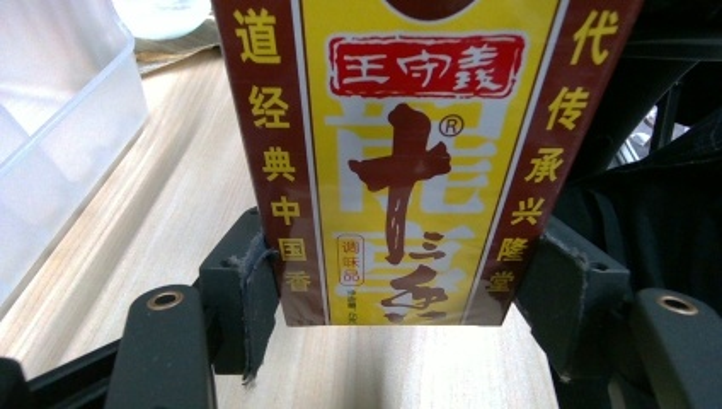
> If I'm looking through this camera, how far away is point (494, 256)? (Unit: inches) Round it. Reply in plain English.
The estimated depth of point (494, 256) from the camera is 3 in.
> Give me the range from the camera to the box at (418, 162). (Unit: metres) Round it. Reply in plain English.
The box at (418, 162) is at a depth of 0.07 m.
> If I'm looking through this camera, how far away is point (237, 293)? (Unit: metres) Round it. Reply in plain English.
Point (237, 293) lies at roughly 0.07 m from the camera.
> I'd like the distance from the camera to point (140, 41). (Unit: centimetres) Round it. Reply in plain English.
Point (140, 41) is at a depth of 28 cm.
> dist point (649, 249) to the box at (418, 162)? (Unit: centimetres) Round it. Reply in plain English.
A string stretched from point (649, 249) to the box at (418, 162) would measure 29 cm.
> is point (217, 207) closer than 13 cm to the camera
nope
